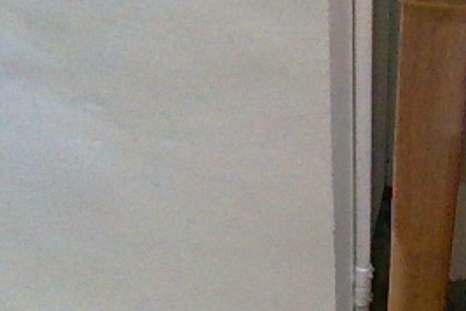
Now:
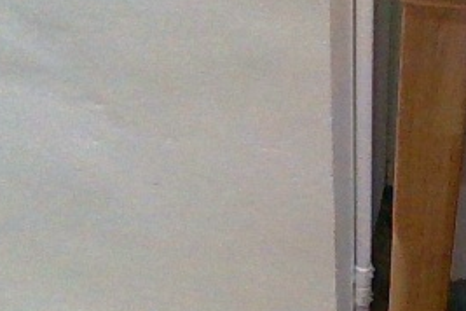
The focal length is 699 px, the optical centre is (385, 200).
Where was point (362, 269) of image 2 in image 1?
[361, 270]
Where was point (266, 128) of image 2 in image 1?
[264, 129]
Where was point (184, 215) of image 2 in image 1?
[182, 216]
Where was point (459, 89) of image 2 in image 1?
[458, 90]
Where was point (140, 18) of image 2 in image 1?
[138, 19]
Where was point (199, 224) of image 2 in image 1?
[198, 225]
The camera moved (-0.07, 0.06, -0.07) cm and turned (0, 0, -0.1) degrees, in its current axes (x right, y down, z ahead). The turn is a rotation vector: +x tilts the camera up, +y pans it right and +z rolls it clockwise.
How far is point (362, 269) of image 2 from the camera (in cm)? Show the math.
Same point in image 1: (361, 270)
Lens distortion: small
With the camera's turn undone = (361, 270) rotated by (0, 0, 0.1) degrees = (361, 270)
Disparity in x = 361 - 362 = -1 px, too small to triangulate
Estimated depth ≈ 95.6 cm
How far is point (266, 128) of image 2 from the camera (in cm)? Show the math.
Same point in image 1: (264, 129)
Lens distortion: small
With the camera's turn undone = (264, 129) rotated by (0, 0, 0.1) degrees = (264, 129)
Disparity in x = 264 - 266 = -2 px, too small to triangulate
Estimated depth ≈ 75.5 cm
